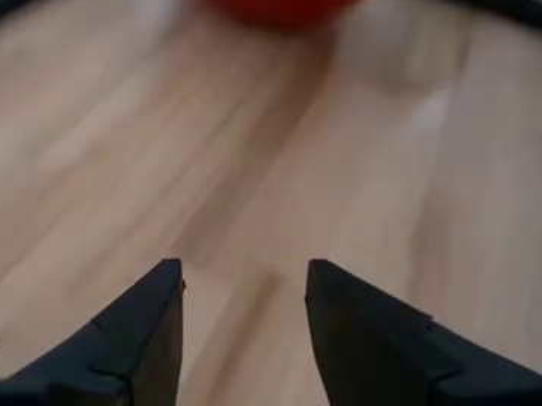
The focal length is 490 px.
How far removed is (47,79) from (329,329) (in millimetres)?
356

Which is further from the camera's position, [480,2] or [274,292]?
[480,2]

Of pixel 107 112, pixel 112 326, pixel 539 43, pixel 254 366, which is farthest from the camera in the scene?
pixel 539 43

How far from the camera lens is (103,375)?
0.184ft

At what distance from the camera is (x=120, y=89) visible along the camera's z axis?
0.382m

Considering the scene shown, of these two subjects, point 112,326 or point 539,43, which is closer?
point 112,326

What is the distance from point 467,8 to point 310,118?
355 millimetres

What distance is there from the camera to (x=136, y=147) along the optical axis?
343mm

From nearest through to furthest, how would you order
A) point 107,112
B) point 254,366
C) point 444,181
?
point 254,366
point 107,112
point 444,181

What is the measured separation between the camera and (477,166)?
42.2 centimetres

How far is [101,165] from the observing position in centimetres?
32.4

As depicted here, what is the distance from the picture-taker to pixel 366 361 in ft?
0.260

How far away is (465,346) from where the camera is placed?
72 mm

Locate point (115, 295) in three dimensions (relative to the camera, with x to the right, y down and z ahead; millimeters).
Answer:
(-87, 51, 264)

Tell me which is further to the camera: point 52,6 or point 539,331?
point 52,6

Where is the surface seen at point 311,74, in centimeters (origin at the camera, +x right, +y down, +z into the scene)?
(3.6, -11.9, 45.9)

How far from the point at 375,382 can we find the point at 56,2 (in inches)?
19.05

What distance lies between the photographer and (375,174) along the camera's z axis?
38.5 cm

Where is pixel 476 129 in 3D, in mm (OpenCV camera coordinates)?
(181, -66, 460)

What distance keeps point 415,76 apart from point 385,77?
3.6cm

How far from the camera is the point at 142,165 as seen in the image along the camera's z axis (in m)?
0.333

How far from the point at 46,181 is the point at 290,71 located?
24.7 cm

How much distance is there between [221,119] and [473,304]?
21.9 centimetres
